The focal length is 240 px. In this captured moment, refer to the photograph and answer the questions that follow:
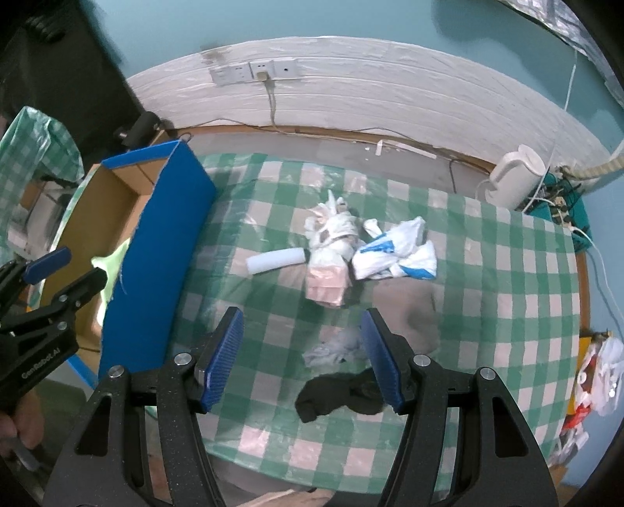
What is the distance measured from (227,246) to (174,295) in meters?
0.097

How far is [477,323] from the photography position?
0.790ft

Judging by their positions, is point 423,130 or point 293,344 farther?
point 423,130

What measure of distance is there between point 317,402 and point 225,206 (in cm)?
27.4

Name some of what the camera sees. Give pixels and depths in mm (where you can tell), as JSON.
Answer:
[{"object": "power strip", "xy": [562, 207]}, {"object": "pink packet", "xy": [326, 285], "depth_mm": 244}, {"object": "black sock", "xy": [339, 394], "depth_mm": 208}, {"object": "white kettle", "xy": [515, 176]}, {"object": "white cylinder", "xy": [277, 261], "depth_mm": 282}, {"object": "pale grey-blue crumpled cloth", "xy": [335, 351], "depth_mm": 230}]

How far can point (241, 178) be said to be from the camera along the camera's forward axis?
1.120 ft

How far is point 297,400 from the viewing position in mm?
217

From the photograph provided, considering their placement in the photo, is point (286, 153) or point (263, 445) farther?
point (286, 153)

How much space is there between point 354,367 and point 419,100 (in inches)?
30.46

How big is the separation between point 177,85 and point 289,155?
0.597m

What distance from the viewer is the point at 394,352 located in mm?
78

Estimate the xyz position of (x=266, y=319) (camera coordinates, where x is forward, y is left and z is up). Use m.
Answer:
(0.268, 0.040, -0.077)

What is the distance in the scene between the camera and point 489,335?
0.758 feet

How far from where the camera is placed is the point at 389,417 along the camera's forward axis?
0.696ft

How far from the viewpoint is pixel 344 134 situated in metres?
0.829

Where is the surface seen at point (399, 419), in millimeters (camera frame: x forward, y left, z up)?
(209, -112, -190)

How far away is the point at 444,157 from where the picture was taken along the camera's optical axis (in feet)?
2.480

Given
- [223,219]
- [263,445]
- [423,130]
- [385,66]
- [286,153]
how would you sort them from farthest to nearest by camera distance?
1. [286,153]
2. [423,130]
3. [385,66]
4. [223,219]
5. [263,445]
